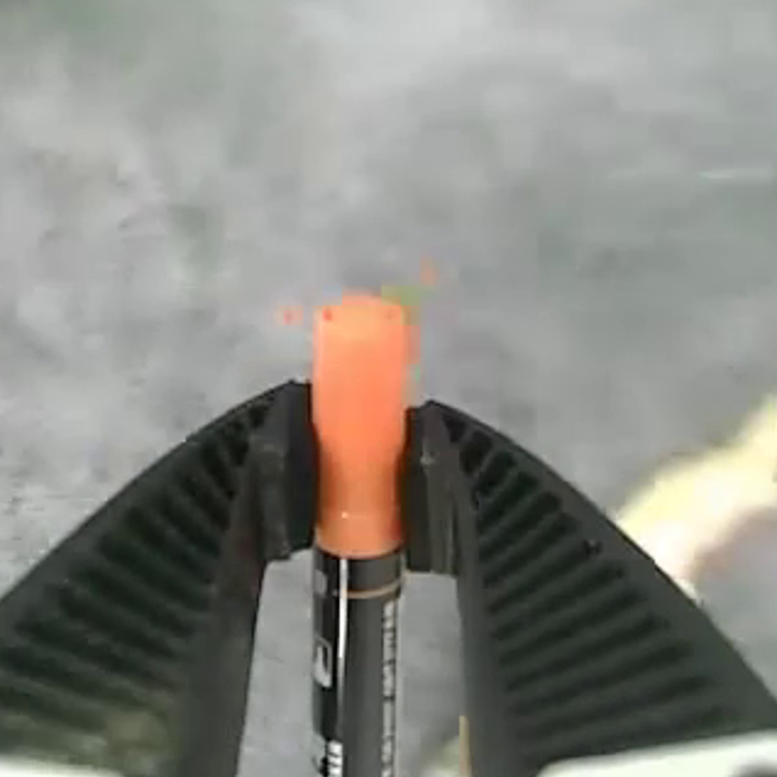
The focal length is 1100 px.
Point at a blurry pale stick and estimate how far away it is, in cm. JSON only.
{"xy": [726, 485], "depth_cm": 16.1}
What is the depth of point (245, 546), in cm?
10.8
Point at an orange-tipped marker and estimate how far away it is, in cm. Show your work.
Pixel: (360, 367)
Edges: (313, 564), (401, 564)
Span in the image = 401 − 313 = 88 px
Physical span ≈ 1.0 cm
Depth = focal length × physical span / span in the image = 1100 × 1.0 / 88 = 12.5 cm
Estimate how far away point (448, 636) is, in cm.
16.5
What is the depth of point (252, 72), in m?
0.145
